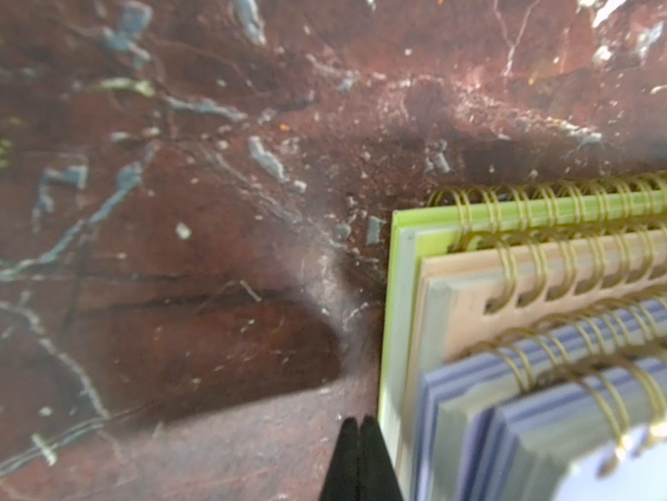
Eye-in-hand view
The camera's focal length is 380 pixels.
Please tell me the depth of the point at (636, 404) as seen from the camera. Approximately 6.5 cm
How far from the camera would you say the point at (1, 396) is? Approximately 8.8 cm
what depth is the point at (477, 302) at Approximately 7.7 cm
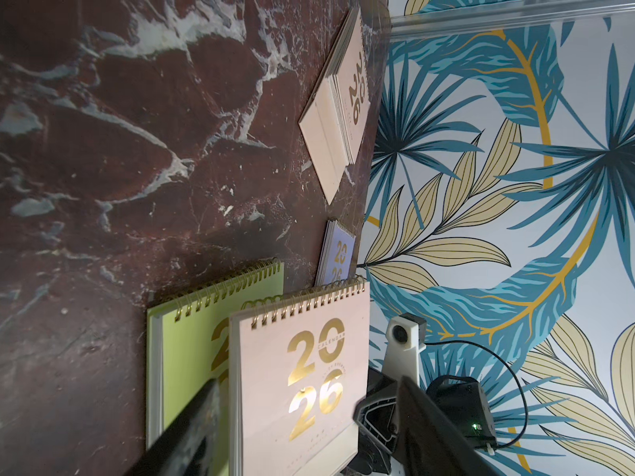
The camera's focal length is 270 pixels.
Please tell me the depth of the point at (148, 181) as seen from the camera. Approximately 15.1 cm
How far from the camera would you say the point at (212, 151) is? Approximately 19.1 cm
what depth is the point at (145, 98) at Approximately 14.2 cm
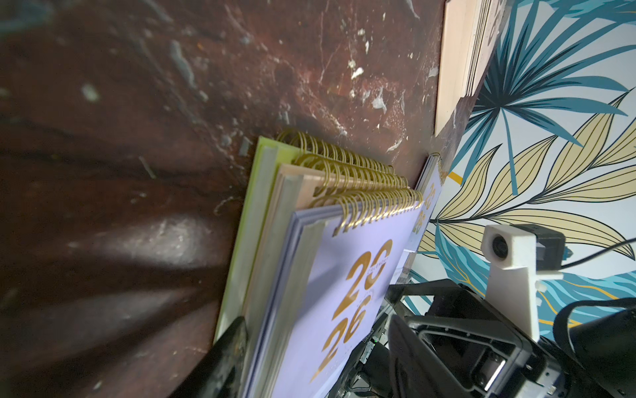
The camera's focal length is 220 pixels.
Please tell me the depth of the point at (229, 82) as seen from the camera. Approximately 7.6 cm
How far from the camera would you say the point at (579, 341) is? Approximately 19.7 cm
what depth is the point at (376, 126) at Approximately 17.0 cm
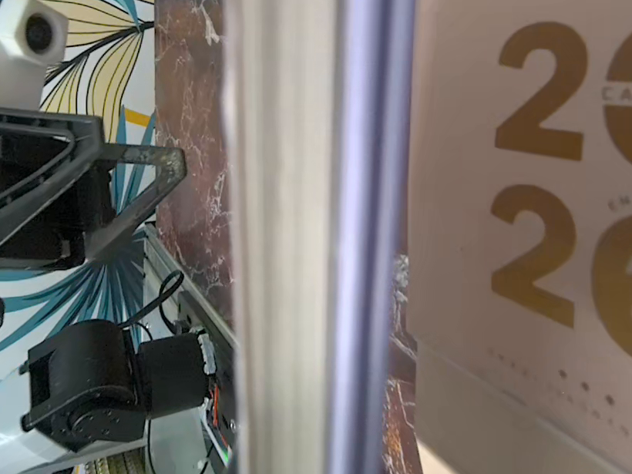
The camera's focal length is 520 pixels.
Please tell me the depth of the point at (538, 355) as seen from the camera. Approximately 16.7 cm
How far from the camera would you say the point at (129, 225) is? Approximately 29.3 cm
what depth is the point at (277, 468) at Approximately 5.9 cm
